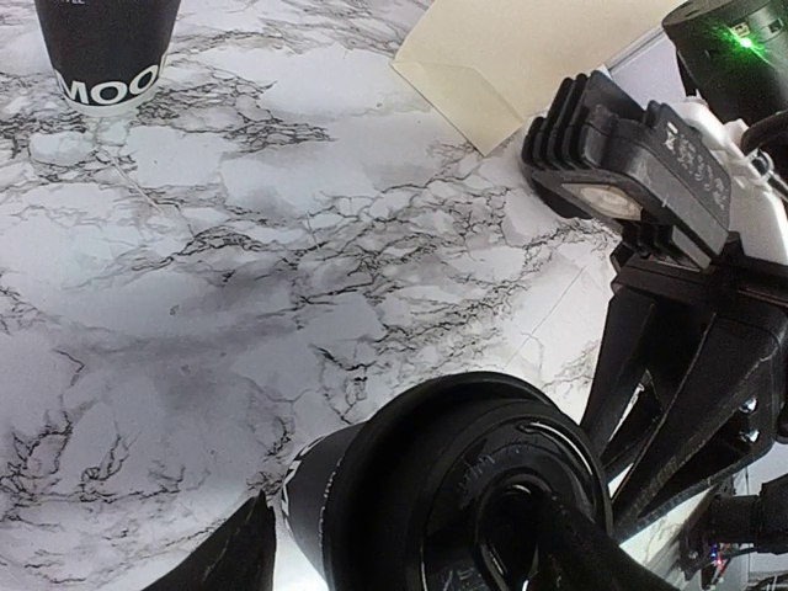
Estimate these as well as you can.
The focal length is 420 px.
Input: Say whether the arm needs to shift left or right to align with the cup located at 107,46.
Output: For alignment with the cup located at 107,46, the direction of travel is left.
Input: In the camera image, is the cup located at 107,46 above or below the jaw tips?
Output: In the camera image, the cup located at 107,46 is above the jaw tips.
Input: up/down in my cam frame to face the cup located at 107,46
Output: Pointing the TCP at the cup located at 107,46 means moving it in the image up.
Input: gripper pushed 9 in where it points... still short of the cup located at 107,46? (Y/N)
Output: N
